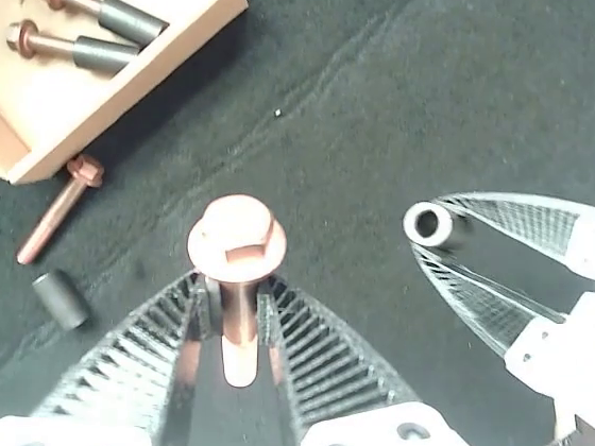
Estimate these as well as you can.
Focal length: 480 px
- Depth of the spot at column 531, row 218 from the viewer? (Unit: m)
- 0.182 metres
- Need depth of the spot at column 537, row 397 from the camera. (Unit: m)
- 0.285 metres
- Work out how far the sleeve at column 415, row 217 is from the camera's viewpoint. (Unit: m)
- 0.201 metres
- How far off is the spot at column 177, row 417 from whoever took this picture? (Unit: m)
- 0.090 metres
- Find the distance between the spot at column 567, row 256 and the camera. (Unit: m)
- 0.170 metres
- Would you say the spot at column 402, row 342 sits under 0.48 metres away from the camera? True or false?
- true
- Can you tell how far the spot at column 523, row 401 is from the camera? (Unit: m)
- 0.286 metres
